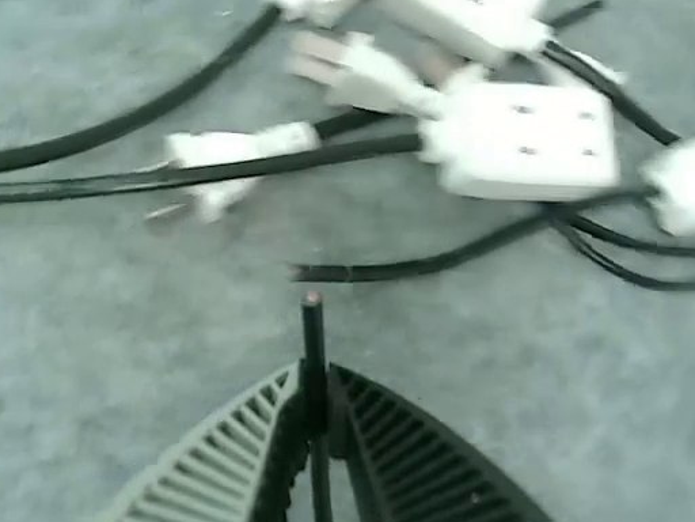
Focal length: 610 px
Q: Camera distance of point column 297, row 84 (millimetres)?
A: 196 millimetres from the camera.
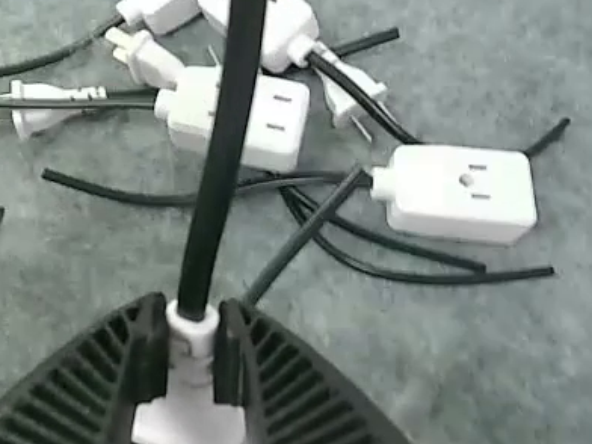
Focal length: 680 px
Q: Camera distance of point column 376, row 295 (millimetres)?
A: 251 millimetres from the camera.
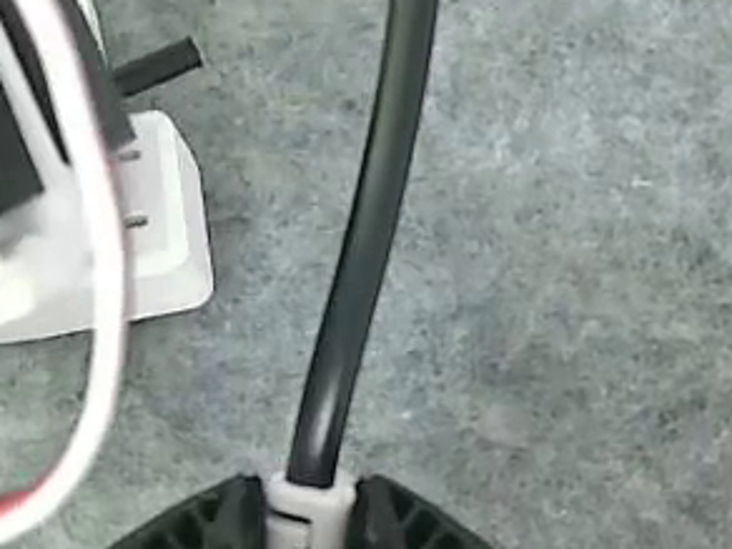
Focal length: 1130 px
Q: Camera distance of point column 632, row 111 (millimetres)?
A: 208 millimetres from the camera.
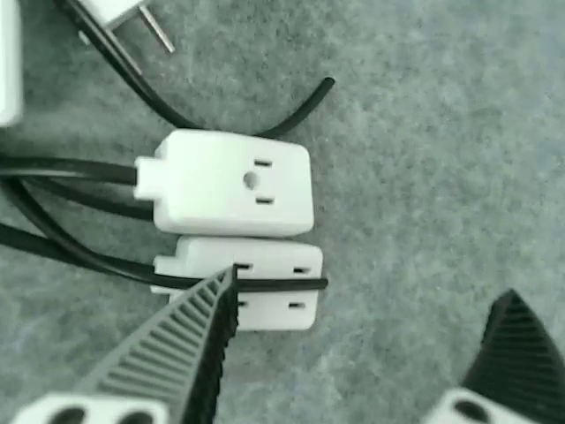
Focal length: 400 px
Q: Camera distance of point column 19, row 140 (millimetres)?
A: 110 millimetres from the camera.
